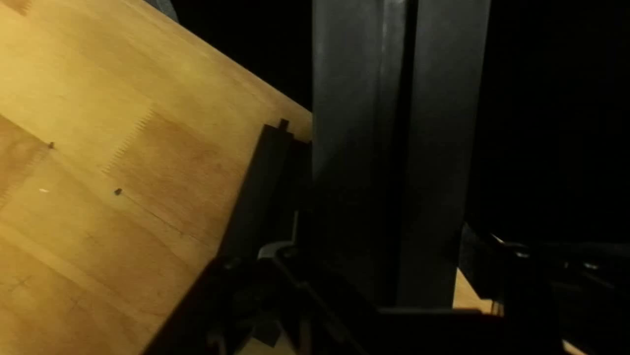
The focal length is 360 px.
Question: Please report the distance between the lens and the grooved black bar at (x=363, y=93).
Answer: 13.2 cm, roughly.

Question: Let me know the depth of point (x=347, y=35).
Answer: I'd estimate 12.5 cm.

Question: Distance, point (x=195, y=249) to the grooved black bar at (x=363, y=93)?
Answer: Looks like 22.1 cm.

Question: Estimate how far from the lens point (x=94, y=251) is.
Answer: Somewhere near 28.8 cm.

Question: distance point (x=208, y=299) and point (x=465, y=107)
Answer: It comes to 11.0 cm.

Question: Kindly provide the distance between point (x=131, y=202) and point (x=347, y=35).
Answer: Best guess: 24.5 cm.

Question: Tell me: point (x=208, y=299) or point (x=131, y=202), which is nearer the camera?
Answer: Point (x=208, y=299) is nearer.

